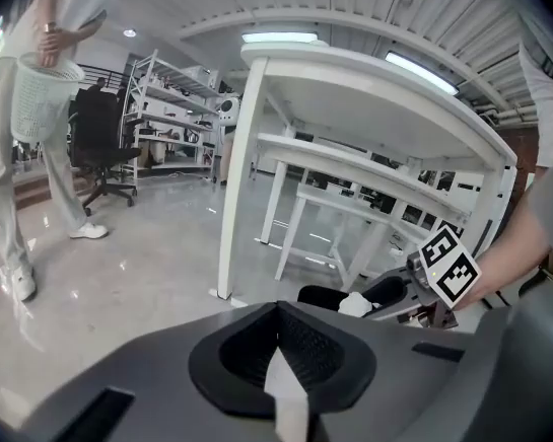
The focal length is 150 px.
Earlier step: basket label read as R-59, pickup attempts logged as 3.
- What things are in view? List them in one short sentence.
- There are white tables, a black office chair, a shelving rack, a white basket held by a person, and a gripper with black-and-white markers.
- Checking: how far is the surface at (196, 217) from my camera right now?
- 113.5 cm or so.
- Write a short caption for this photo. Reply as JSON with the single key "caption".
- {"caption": "Low wide-angle view from a gripper in a workroom with white tables and people standing nearby"}
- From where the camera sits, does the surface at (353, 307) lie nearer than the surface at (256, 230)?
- Yep
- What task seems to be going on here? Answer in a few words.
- Possibly picking up white scraps
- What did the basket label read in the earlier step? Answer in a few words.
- R-59
